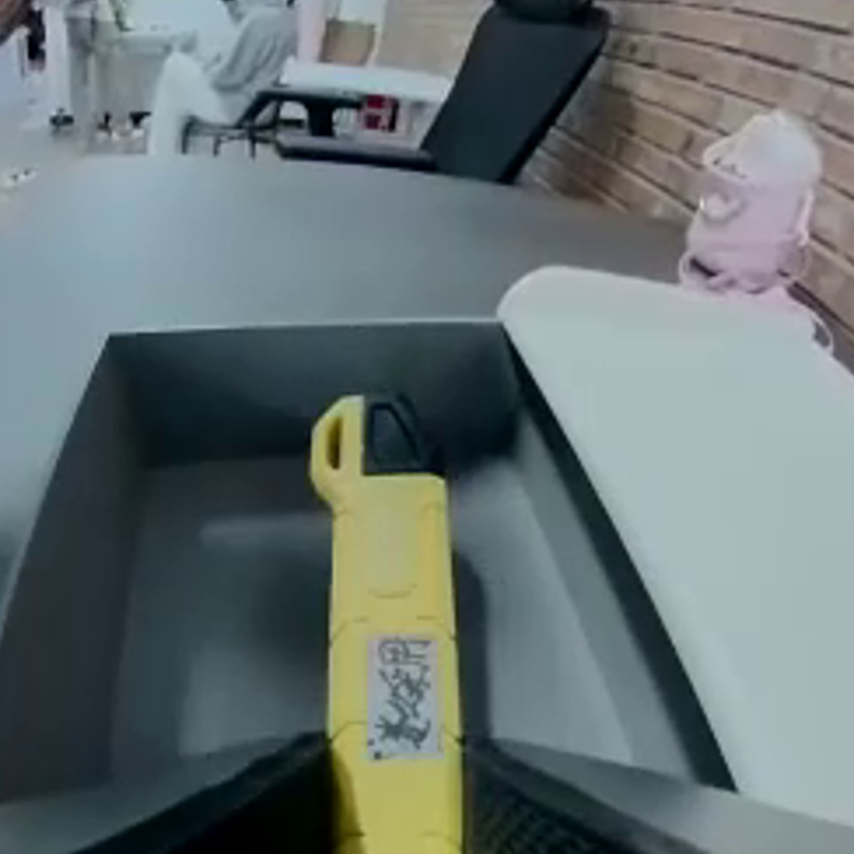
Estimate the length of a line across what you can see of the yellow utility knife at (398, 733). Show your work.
Physical span ~ 2.8 cm
Edges: (325, 735), (462, 733)
Apparent span = sqrt((462 - 325)**2 + (735 - 733)**2) = 137 px
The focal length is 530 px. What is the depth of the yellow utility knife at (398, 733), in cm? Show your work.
Distance = focal length * physical span / apparent span = 530 * 2.8 / 137 = 10.8 cm
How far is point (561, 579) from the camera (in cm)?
16.3
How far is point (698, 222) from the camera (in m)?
0.452
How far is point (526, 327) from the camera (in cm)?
15.2
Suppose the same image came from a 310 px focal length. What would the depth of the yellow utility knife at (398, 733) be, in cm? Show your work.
Distance = focal length * physical span / apparent span = 310 * 2.8 / 137 = 6.3 cm
